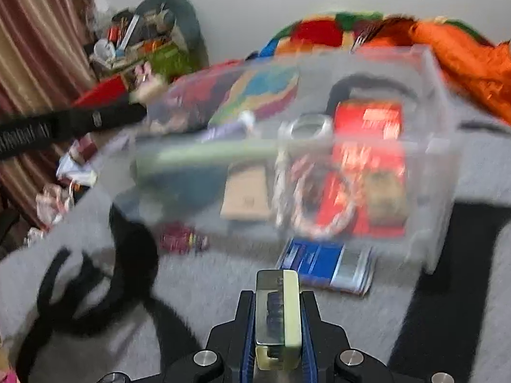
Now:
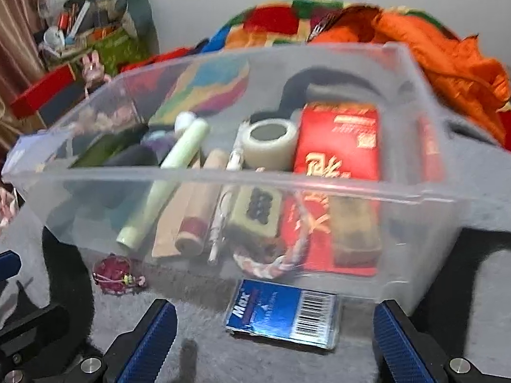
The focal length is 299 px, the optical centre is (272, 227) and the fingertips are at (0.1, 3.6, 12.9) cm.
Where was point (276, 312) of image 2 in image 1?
[319, 264]
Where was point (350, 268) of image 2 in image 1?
[382, 230]
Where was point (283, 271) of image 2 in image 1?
[326, 234]
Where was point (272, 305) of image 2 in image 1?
[315, 258]
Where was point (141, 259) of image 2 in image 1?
[203, 226]
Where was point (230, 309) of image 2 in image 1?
[280, 261]
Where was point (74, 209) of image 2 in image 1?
[141, 189]
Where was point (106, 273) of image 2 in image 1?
[171, 237]
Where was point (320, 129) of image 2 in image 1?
[352, 122]
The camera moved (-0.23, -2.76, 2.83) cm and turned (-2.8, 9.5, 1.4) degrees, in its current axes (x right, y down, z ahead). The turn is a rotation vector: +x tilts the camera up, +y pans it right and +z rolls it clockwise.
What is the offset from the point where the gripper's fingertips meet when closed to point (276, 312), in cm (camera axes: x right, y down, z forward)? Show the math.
In image 1: (319, 264)
Lens distortion: small
Corrected for the turn = (319, 264) rotated by (2.8, -9.5, -1.4) degrees = (270, 248)
Shift in y = 248 - 312 = -64 px
Pixels from centre = 248 - 227 = 21 px
Depth = (focal length × move down - pixels from centre × move ahead) / shift = (299 × (-2.76) - 21 × 2.83) / (-64) = (-825.24 - 59.43) / (-64) = -884.67 / (-64) = 13.8 cm
Right of the camera = (x - centre x) × depth / focal length = (276 - 272) × 13.8 / 299 = 0.2 cm
Down from the camera = (y - centre y) × depth / focal length = (312 - 227) × 13.8 / 299 = 3.9 cm
From the fingertips = (right, down, depth) - fingertips = (0.2, 3.9, 13.8) - (0.1, 3.6, 12.9) = (0.1, 0.3, 0.9) cm
Between the fingers? maybe
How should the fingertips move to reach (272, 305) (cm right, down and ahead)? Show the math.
In image 1: (315, 258)
Lens distortion: small
Corrected for the turn = (315, 258) rotated by (2.8, -9.5, -1.4) degrees = (266, 243)
Shift in y = 243 - 305 = -62 px
Pixels from centre = 243 - 227 = 16 px
Depth = (focal length × move down - pixels from centre × move ahead) / shift = (299 × (-2.76) - 16 × 2.83) / (-62) = (-825.24 - 45.28) / (-62) = -870.52 / (-62) = 14.0 cm
Right of the camera = (x - centre x) × depth / focal length = (272 - 272) × 14.0 / 299 = 0.0 cm
Down from the camera = (y - centre y) × depth / focal length = (305 - 227) × 14.0 / 299 = 3.7 cm
From the fingertips = (right, down, depth) - fingertips = (0.0, 3.7, 14.0) - (0.1, 3.6, 12.9) = (-0.1, 0.1, 1.1) cm
Between the fingers? maybe
